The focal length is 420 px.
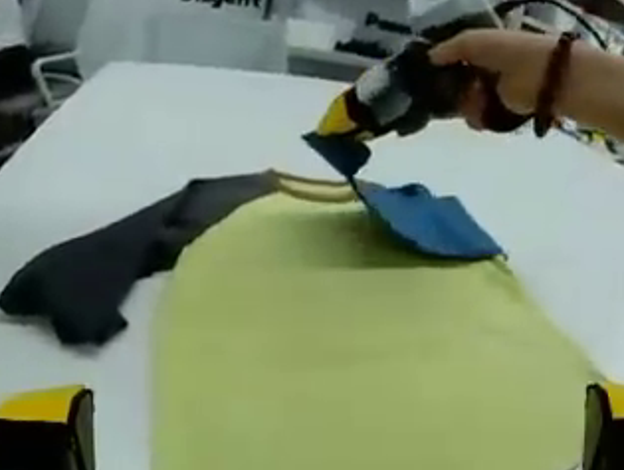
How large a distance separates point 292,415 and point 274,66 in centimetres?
117.4

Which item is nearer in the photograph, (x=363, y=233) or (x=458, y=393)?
(x=458, y=393)

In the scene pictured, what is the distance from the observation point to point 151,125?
625 millimetres

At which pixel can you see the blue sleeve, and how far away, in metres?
(426, 217), 0.506 metres

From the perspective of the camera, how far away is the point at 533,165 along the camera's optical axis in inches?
33.37

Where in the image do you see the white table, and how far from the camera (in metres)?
(185,117), 0.677 metres

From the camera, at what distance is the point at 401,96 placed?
0.30m

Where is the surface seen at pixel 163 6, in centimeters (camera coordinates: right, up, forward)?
(-96.5, 142.2, 226.6)

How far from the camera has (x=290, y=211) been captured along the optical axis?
1.506 ft

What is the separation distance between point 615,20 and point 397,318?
175.67 inches

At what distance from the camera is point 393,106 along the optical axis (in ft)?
1.02

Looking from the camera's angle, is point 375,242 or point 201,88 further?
point 201,88

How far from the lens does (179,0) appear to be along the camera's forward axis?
2279 mm

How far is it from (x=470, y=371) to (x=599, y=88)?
0.751 feet

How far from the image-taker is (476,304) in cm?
37.5

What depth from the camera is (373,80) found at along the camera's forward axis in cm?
30.6

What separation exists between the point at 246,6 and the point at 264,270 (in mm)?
2584

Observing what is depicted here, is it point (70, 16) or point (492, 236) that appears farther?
point (70, 16)

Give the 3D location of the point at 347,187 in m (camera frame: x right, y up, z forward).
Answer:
(0.046, 0.062, 0.542)

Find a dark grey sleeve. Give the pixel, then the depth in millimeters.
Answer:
(115, 256), 323 millimeters
